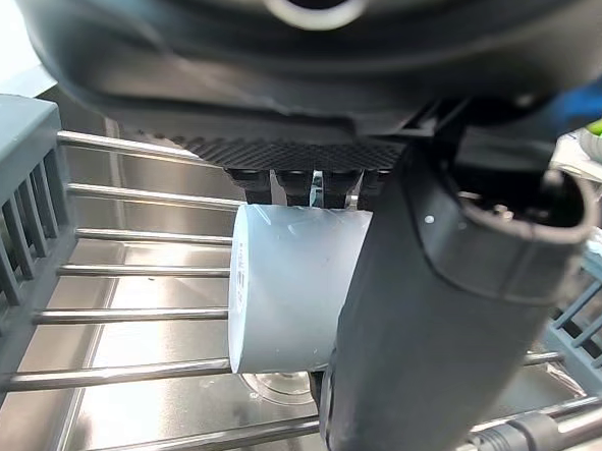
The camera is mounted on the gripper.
Query: Seen from the camera, which is farther off, pixel (25, 289) or pixel (365, 341)?
Result: pixel (25, 289)
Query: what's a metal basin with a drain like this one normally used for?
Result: washing things
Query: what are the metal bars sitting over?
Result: the metal sink basin
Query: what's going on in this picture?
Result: a black robot gripper is up close to a pale, rounded object over a metal sink with a rack of bars across it.
Query: Need depth of the point at (288, 298) from the camera. (in centimetres)
Result: 10.8
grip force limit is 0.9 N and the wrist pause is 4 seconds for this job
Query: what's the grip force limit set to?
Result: 0.9 N
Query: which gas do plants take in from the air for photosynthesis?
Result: carbon dioxide
